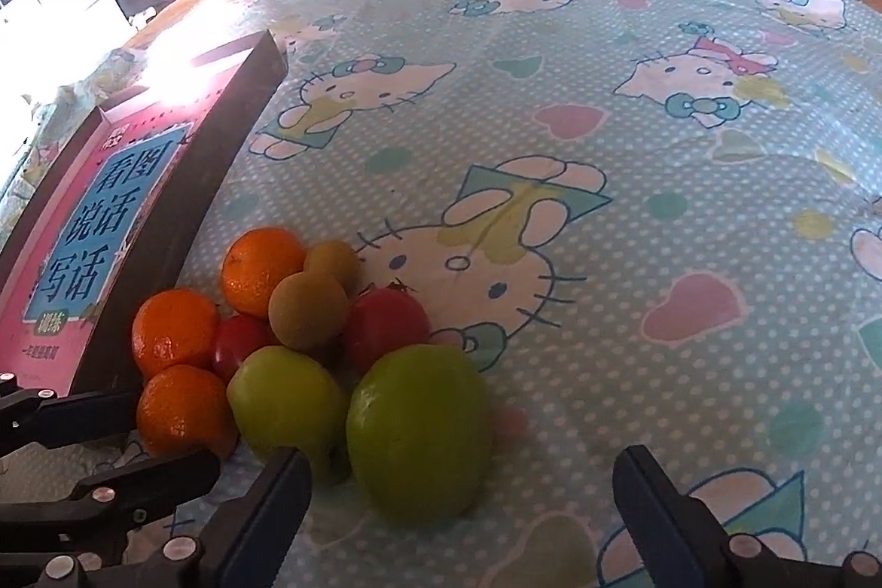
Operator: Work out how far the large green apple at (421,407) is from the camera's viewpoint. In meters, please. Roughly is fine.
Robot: 0.12 meters
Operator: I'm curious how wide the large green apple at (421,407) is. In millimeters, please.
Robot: 39 millimeters
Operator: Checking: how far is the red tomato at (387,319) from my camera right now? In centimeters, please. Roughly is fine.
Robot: 15 centimeters
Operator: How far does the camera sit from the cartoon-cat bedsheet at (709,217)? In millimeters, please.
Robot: 160 millimeters
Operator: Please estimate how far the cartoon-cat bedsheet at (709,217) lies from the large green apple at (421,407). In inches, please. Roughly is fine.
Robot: 5 inches
